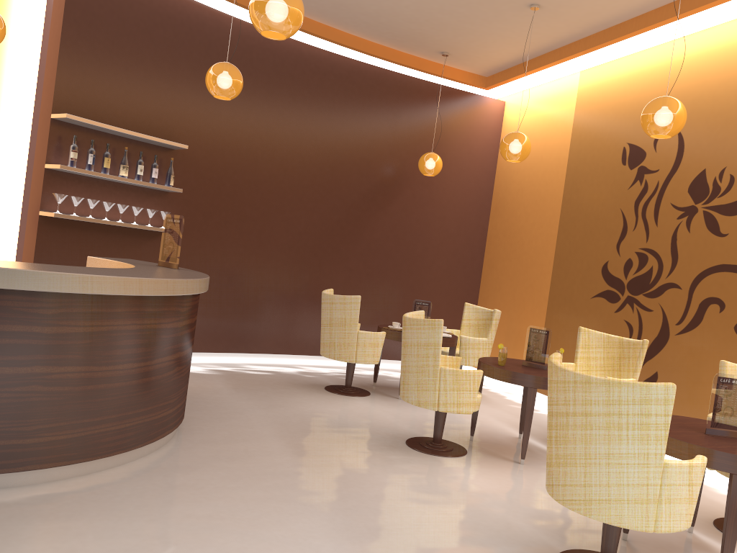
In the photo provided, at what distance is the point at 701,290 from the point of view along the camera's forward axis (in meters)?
5.57

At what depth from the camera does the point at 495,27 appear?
678 centimetres

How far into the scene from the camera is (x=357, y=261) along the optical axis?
8.12 meters

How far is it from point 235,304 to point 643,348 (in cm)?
431

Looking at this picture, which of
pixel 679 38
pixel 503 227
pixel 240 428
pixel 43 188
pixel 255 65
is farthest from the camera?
pixel 503 227

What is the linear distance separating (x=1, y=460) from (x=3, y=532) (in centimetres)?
49

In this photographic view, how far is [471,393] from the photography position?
15.2 ft

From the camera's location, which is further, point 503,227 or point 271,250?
point 503,227

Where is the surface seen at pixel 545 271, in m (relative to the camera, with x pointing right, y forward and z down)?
(2.11, 7.60, -0.06)

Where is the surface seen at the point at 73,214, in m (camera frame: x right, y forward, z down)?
(-2.68, 5.81, -0.56)

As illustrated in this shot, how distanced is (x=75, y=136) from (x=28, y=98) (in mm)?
1014

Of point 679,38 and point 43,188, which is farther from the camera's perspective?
point 679,38

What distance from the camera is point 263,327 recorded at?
756 cm

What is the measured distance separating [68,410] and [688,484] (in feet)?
9.87

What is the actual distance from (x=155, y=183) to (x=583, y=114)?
477 cm

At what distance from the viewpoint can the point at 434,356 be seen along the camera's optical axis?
4.58 metres

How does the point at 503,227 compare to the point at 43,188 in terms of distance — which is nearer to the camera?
the point at 43,188

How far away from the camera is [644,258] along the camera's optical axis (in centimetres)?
621

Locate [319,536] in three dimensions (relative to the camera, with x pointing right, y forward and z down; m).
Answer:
(-0.24, 3.11, 1.26)

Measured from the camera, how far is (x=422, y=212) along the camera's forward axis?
8.47 m

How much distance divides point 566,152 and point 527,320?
2.06m

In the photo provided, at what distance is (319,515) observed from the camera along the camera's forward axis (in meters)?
3.35

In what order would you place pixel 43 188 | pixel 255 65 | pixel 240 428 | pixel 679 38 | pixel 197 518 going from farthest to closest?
1. pixel 255 65
2. pixel 679 38
3. pixel 43 188
4. pixel 240 428
5. pixel 197 518
